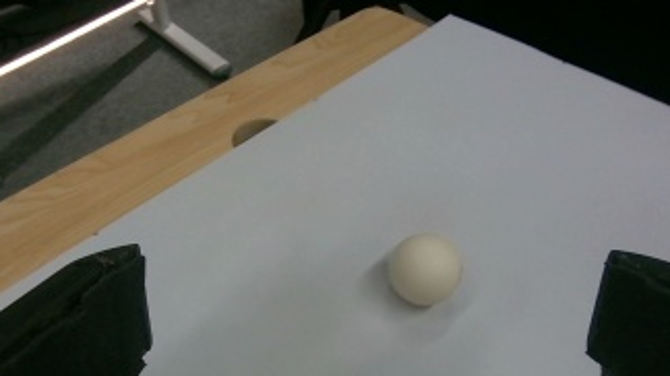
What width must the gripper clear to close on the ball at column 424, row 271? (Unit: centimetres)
about 4.1 centimetres
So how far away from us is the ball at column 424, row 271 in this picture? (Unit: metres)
about 0.236 metres
